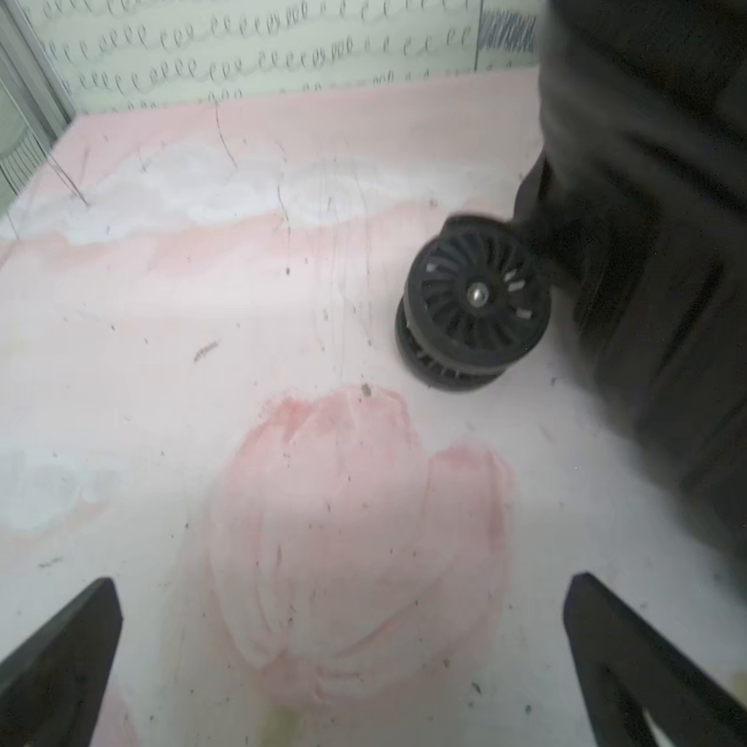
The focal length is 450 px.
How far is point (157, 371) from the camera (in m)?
0.215
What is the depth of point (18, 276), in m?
0.269
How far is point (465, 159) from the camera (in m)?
0.290
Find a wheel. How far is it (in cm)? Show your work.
Position in the image: (473, 313)
Endpoints: (408, 365), (526, 247)
Size in pixels = sqrt((526 - 408)**2 + (365 - 247)**2) = 167 px
Actual size ~ 6.2 cm
Depth = focal length * actual size / size in pixels = 450 * 6.2 / 167 = 16.7 cm
